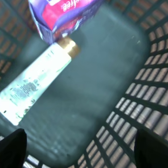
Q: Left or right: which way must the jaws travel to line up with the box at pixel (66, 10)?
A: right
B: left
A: B
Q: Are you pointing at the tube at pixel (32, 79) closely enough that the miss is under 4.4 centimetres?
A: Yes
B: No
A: B
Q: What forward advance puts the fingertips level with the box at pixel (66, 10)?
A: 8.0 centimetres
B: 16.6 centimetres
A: B
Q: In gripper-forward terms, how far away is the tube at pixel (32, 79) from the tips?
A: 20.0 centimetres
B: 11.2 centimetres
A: A
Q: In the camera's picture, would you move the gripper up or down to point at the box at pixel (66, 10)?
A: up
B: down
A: A
